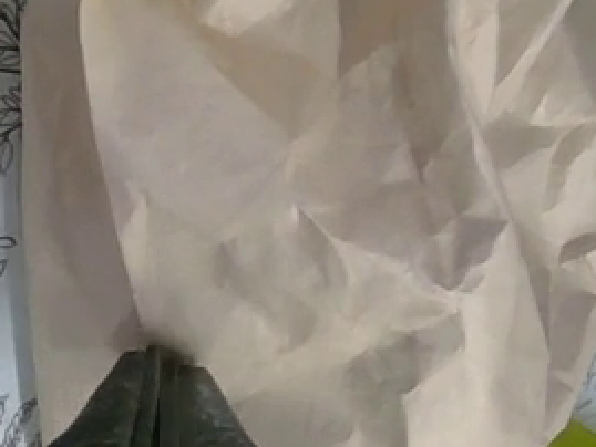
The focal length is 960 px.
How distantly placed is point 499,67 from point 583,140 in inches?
1.39

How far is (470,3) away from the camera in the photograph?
144 millimetres

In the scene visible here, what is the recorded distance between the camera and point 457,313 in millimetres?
156

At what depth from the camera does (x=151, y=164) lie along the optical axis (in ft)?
0.42

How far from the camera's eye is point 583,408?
0.31 m

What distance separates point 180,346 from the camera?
138 mm

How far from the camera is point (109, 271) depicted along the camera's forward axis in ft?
0.47

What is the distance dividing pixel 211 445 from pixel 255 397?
0.134 ft

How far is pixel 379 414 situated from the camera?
0.500 ft

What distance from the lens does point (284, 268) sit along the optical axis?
0.14 m

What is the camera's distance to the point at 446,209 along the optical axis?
151 mm

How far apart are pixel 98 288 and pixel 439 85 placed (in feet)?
0.20

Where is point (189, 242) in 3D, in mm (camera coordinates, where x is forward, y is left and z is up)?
(134, 16, -3)

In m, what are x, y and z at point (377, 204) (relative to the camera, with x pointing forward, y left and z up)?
(0.146, -0.011, 0.003)

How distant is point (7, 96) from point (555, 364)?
4.73 inches

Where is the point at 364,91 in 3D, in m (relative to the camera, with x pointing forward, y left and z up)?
(0.144, -0.009, 0.019)
